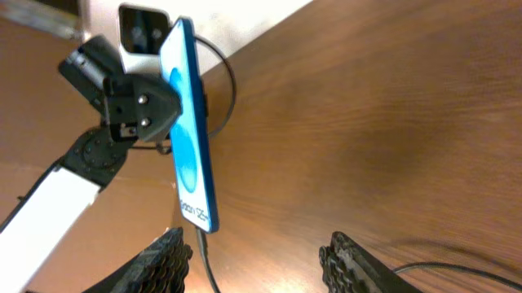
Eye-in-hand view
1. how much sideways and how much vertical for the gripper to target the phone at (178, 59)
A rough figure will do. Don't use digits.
left: sixty-one millimetres, up: forty-eight millimetres
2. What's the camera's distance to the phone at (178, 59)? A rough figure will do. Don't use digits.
one hundred ninety-six millimetres
